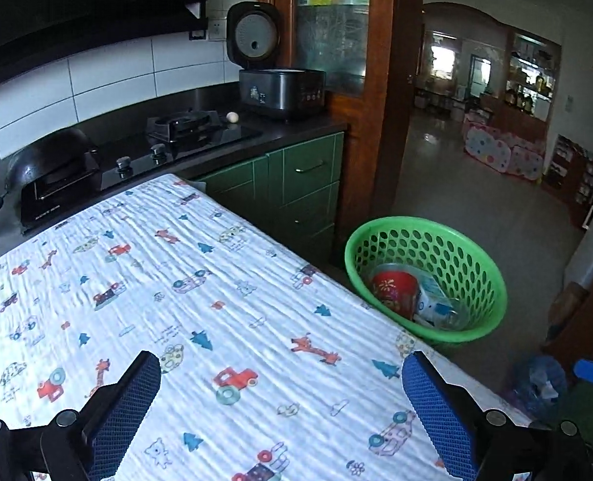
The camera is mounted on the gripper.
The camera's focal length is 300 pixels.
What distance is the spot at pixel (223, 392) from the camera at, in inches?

The depth is 10 in.

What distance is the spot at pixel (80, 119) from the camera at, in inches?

The depth is 32 in.

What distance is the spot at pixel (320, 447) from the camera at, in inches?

The depth is 8 in.

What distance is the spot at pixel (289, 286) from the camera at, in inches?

The depth is 14 in.

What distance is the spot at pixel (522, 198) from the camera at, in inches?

The depth is 103 in.

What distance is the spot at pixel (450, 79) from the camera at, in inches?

The depth is 185 in.

